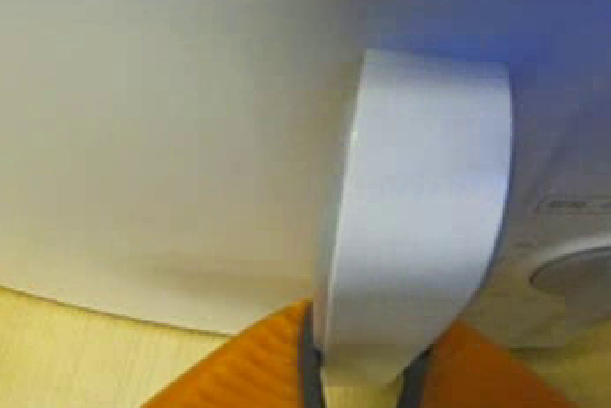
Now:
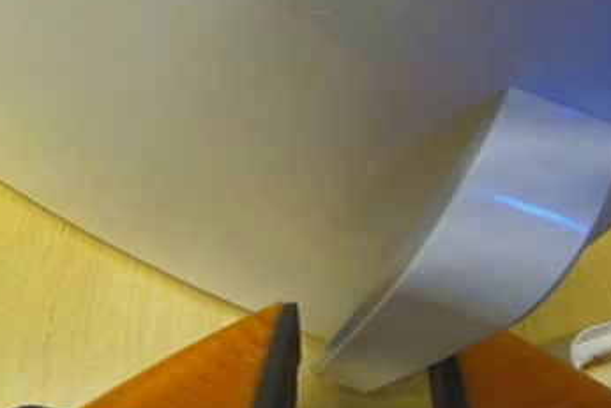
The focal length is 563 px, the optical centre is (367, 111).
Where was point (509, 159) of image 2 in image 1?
moved
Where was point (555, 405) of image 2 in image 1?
on the gripper
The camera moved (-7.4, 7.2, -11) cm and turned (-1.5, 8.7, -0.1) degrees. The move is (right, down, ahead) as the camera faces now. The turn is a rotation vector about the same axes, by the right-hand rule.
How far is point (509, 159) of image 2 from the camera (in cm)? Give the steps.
In image 1: it moved, so can't triangulate
Depth ~ 9.1 cm
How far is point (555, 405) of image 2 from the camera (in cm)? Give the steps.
In image 1: it moves with the camera, so can't triangulate
Depth ~ 9.2 cm
